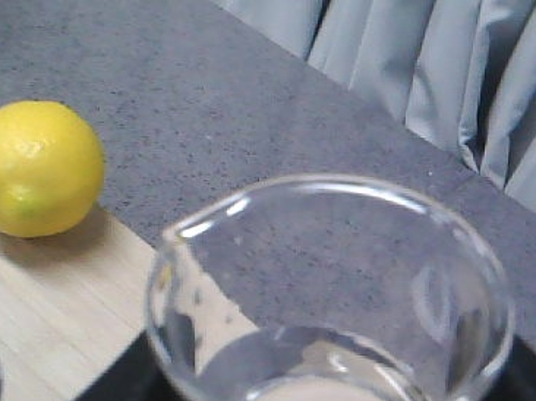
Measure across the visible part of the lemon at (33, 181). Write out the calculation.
Actual size: about 6.8 cm
Endpoints: (33, 101), (33, 236)
Size in pixels = 236 - 101 = 135 px
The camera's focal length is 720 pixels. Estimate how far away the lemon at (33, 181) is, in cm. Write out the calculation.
Depth = focal length * actual size / size in pixels = 720 * 6.8 / 135 = 36.3 cm
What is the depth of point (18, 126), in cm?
34.2
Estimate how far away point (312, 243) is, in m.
0.114
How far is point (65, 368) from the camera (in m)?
0.320
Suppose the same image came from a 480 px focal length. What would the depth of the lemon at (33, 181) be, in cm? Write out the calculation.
Depth = focal length * actual size / size in pixels = 480 * 6.8 / 135 = 24.2 cm
